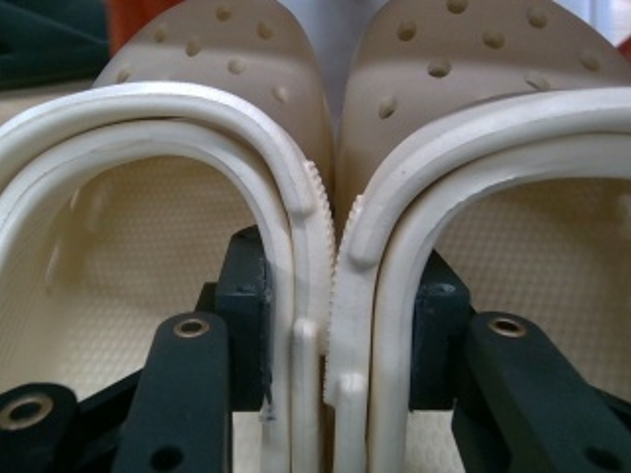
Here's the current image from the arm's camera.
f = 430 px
Operator: Tell me how far into the scene the surface at (263, 34) sits, measured from the camera. Give it in centimetres. Use a full sentence.
Robot: The estimated depth of the surface at (263, 34) from the camera is 14.1 centimeters.
Operator: What's the camera depth reading for the surface at (395, 233)? Give it in centimetres. Use a full sentence.
Robot: The range from the camera to the surface at (395, 233) is 7.4 centimeters.
Operator: Which is farther out, the surface at (257, 188) or the surface at (448, 50)? Use a full sentence.
Robot: Of the surface at (257, 188) and the surface at (448, 50), the camera is farther from the surface at (448, 50).
Operator: How far from the camera would you say the surface at (180, 276) is? Give it in centimetres. Use a full sentence.
Robot: The photo places the surface at (180, 276) at a depth of 16.2 centimeters.
Operator: The surface at (215, 213) vs the surface at (30, 194): how much deeper into the scene is the first? Give it in centimetres. Use a full sentence.
Robot: Subtracting the depth of the surface at (30, 194) from that of the surface at (215, 213) gives 8.2 centimeters.
Operator: What distance separates the surface at (180, 276) from the surface at (263, 34)? Give it in centimetres. Use a full sentence.
Robot: The estimated distance from the surface at (263, 34) to the surface at (180, 276) is 9.2 centimeters.
